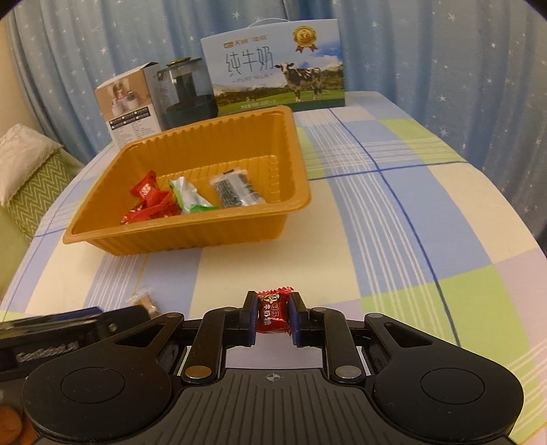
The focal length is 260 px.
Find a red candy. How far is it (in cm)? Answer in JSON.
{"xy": [272, 302], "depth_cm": 13.3}
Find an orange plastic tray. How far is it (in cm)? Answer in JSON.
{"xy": [259, 141], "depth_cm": 35.2}
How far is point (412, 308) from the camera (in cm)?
18.2
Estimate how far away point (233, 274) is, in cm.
23.7
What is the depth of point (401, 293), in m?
0.193
